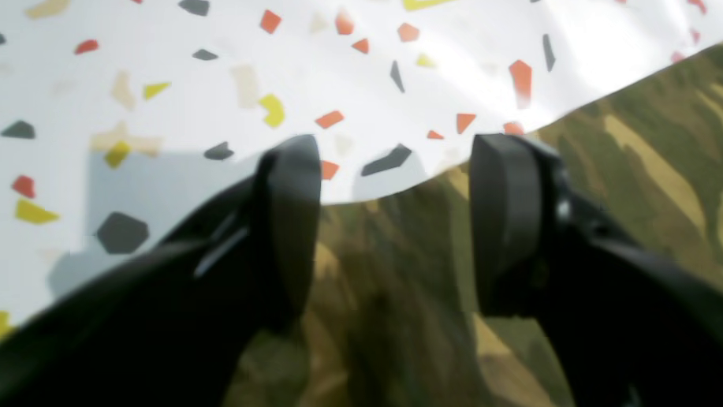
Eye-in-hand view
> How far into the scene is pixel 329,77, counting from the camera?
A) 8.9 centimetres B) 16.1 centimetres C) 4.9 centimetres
B) 16.1 centimetres
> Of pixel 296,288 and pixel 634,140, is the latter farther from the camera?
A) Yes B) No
A) Yes
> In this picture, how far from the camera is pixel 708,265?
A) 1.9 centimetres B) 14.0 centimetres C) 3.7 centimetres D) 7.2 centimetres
B) 14.0 centimetres
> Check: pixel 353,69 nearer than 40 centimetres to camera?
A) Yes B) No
A) Yes
